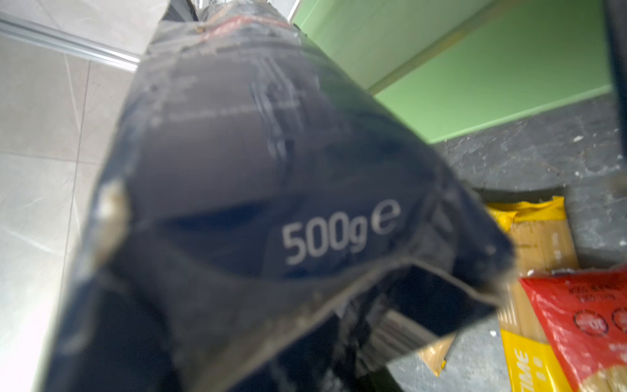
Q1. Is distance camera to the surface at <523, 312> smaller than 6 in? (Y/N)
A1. N

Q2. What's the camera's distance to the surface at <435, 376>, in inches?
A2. 14.9 in or so.

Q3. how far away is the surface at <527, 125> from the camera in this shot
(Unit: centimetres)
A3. About 29.6 cm from the camera.

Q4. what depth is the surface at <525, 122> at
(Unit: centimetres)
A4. Its depth is about 29.8 cm.

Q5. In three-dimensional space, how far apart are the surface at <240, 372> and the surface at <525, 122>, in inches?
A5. Just about 16.7 in.

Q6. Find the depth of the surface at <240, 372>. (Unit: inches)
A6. Its depth is about 2.4 in.

